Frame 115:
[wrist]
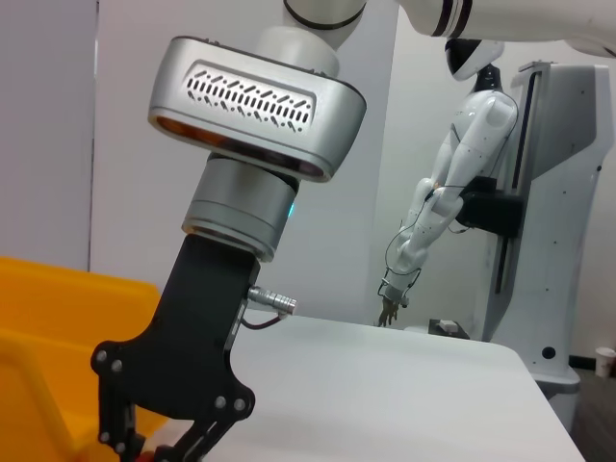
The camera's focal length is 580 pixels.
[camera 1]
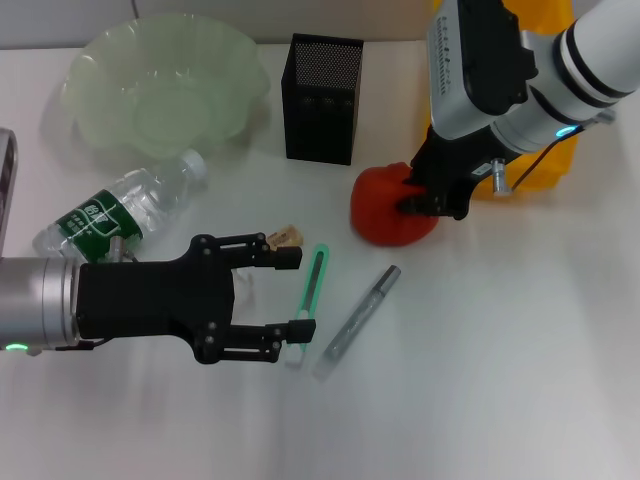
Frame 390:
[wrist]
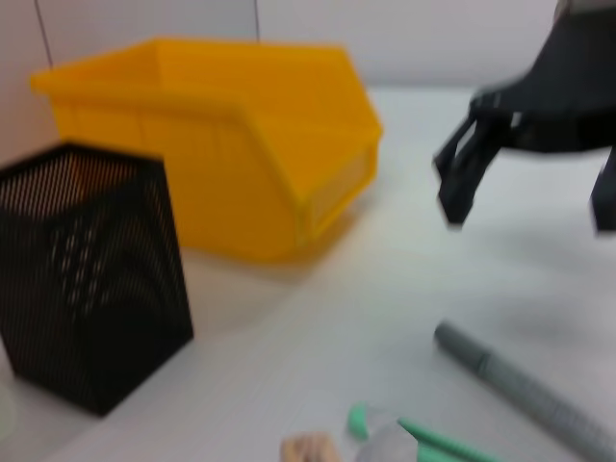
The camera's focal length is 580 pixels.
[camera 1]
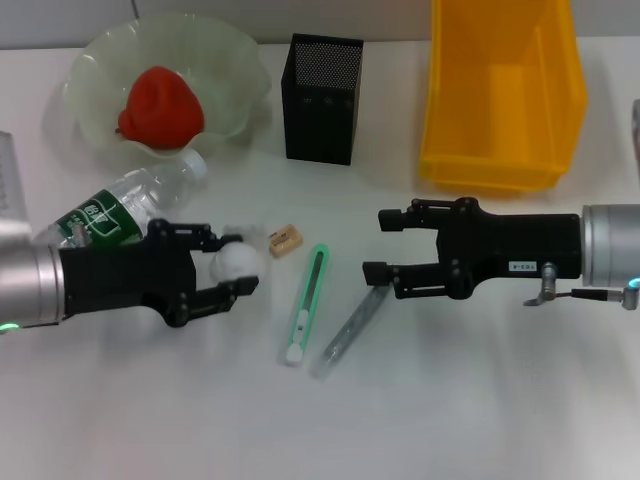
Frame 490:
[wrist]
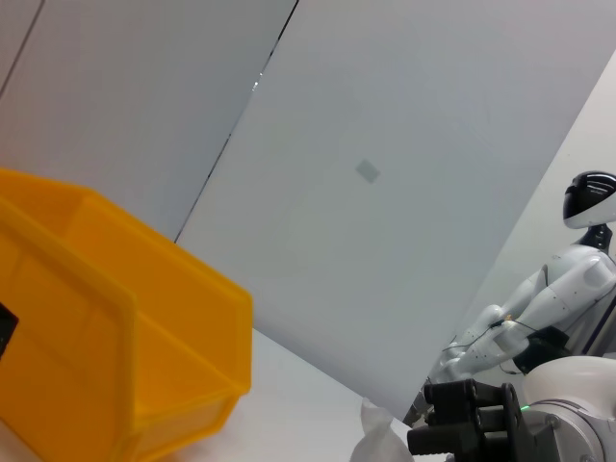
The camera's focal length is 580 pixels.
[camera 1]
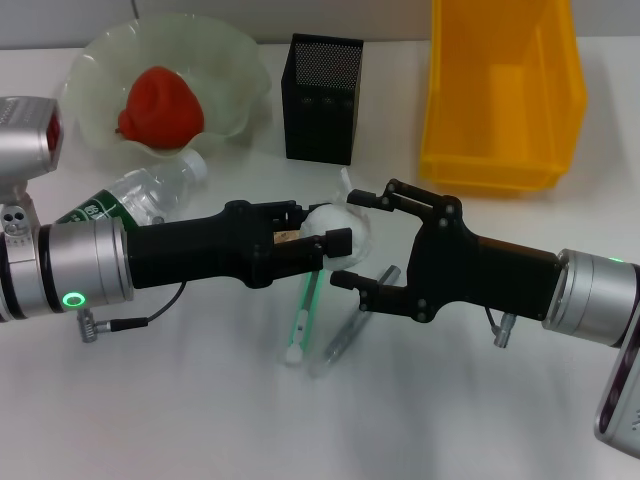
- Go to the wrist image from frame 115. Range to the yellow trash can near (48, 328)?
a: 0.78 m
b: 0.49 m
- b
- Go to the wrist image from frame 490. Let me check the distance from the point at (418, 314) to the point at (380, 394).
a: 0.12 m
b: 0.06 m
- a
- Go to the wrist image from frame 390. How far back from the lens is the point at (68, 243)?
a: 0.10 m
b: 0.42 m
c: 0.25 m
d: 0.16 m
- c
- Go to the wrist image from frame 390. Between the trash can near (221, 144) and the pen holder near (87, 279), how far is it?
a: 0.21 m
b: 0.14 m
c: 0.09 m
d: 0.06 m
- b
